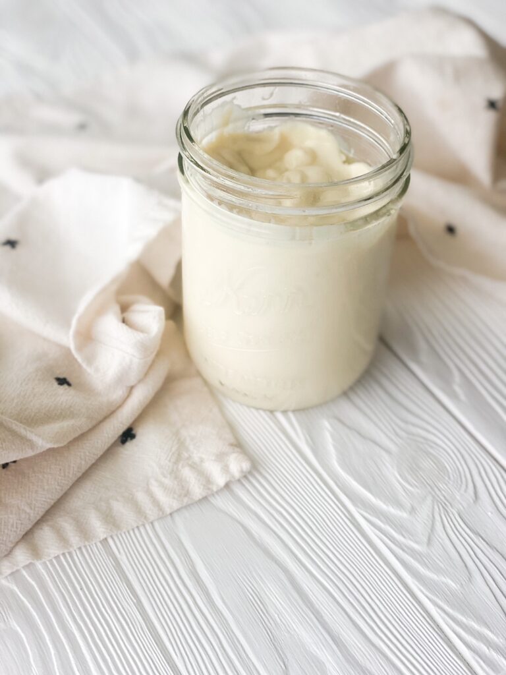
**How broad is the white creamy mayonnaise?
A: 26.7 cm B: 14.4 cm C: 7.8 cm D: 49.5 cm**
C

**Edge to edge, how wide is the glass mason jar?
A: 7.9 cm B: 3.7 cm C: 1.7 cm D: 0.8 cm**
A

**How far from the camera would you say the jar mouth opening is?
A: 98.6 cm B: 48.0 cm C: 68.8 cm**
B

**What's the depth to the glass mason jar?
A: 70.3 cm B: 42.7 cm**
B

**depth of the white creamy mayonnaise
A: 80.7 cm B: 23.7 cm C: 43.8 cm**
C

